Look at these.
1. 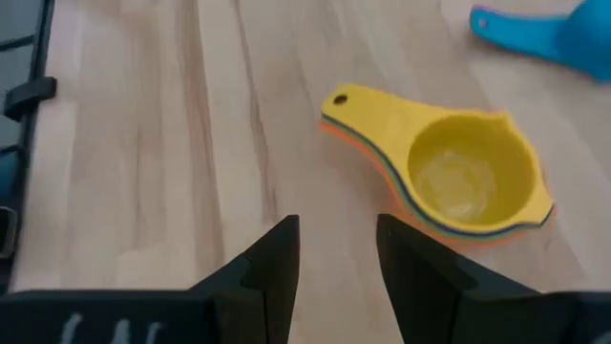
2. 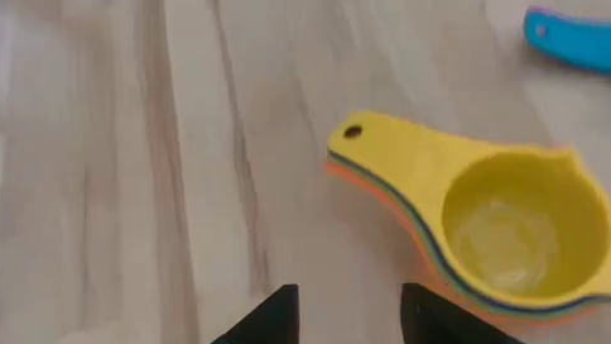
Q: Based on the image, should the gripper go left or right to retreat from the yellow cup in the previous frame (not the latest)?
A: Left
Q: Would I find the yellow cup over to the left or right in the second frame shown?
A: Right
